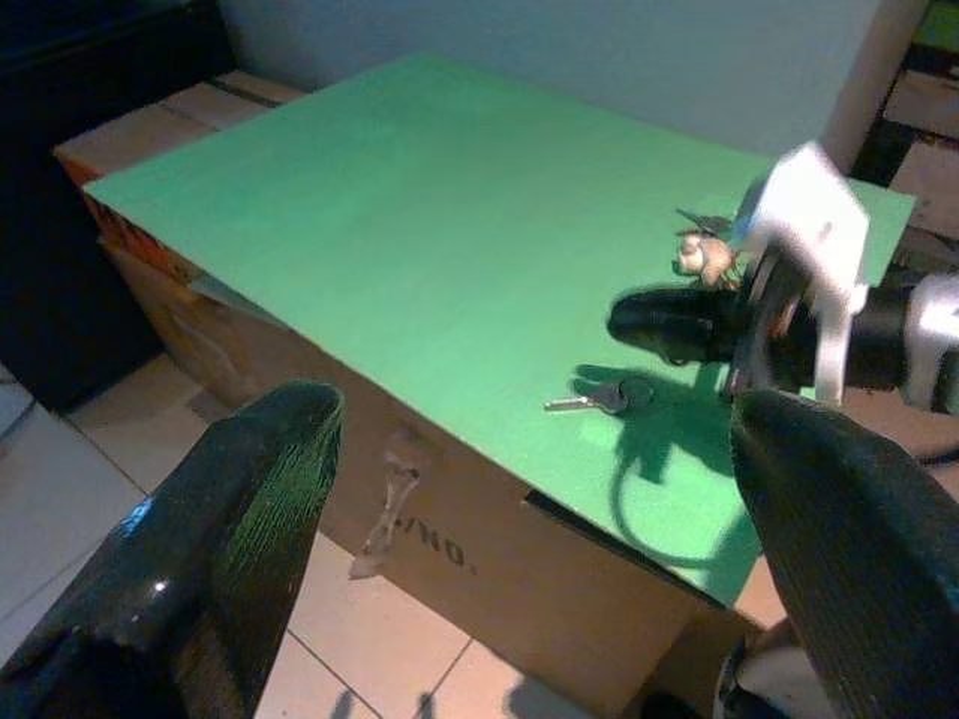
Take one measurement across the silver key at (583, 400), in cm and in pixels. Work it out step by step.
Real span ≈ 5.3 cm
Opposite edges: (544, 405), (627, 396)
Apparent span = √((627 - 544)² + (405 - 396)²) = 83 px
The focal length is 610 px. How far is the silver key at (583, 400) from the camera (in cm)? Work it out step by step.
Depth = focal length · real span / apparent span = 610 · 5.3 / 83 = 39.0 cm
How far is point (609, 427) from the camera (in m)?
0.368
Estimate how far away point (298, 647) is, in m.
0.782
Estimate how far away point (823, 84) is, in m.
0.543
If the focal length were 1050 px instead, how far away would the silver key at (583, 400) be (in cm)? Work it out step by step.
Depth = focal length · real span / apparent span = 1050 · 5.3 / 83 = 67.0 cm
